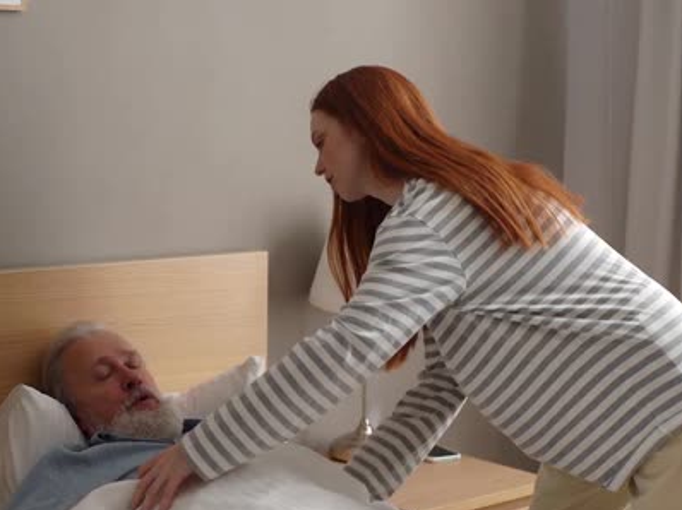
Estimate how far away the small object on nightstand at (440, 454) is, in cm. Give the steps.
Edges: (427, 455), (461, 455)
True size ≈ 8.4 cm
Size in the image = 461 - 427 = 34 px
Focal length ≈ 1280 px
Depth = focal length * true size / size in the image = 1280 * 8.4 / 34 = 316.2 cm
